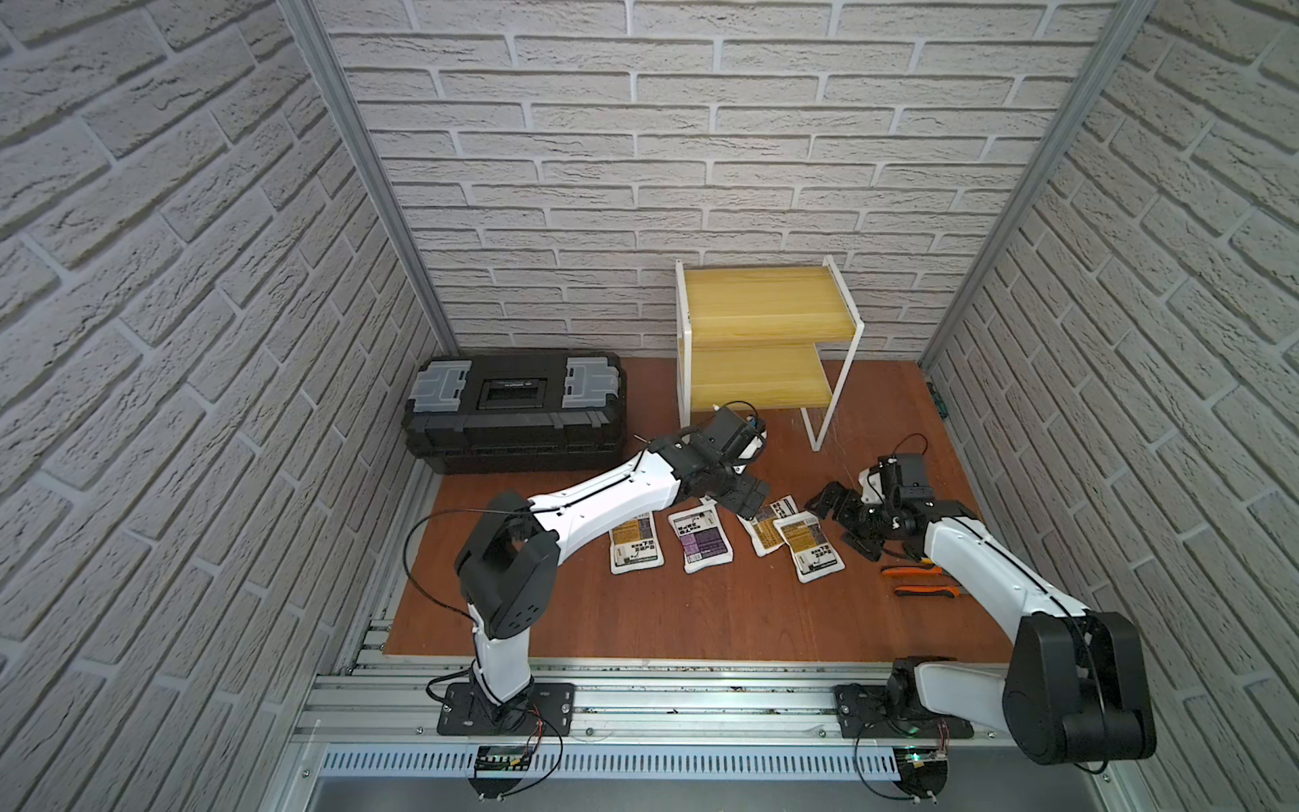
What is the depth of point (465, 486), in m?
1.010
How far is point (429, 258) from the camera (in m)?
1.040
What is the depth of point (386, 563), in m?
0.958
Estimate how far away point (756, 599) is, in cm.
87.3
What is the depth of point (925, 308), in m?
1.138
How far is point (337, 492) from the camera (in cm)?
82.1
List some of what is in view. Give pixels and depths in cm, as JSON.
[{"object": "aluminium rail frame", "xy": [754, 714], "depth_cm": 76.5}, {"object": "black plastic toolbox", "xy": [465, 412], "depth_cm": 90.4}]
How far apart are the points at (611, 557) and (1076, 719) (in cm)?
66.8
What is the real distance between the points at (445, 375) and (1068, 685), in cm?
99.3
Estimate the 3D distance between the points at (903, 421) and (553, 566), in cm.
94.4
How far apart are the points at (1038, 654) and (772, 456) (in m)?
0.661
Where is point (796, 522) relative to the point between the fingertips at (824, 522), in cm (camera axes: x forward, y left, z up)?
4.8, 3.8, -1.1
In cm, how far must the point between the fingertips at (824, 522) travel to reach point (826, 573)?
9.4
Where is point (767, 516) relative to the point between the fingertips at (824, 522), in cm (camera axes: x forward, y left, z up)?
6.6, 9.0, -0.3
